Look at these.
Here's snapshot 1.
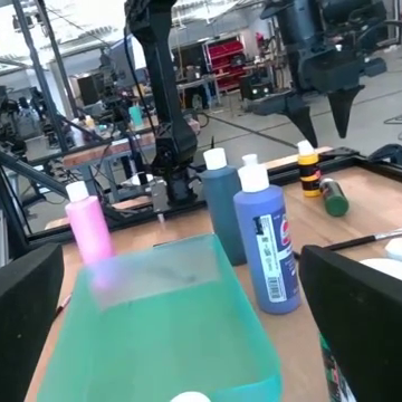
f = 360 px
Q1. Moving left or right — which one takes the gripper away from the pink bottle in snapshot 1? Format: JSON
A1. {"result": "right"}

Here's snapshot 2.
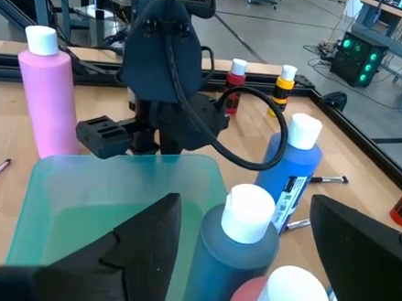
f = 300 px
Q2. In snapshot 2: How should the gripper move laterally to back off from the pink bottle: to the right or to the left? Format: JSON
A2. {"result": "right"}

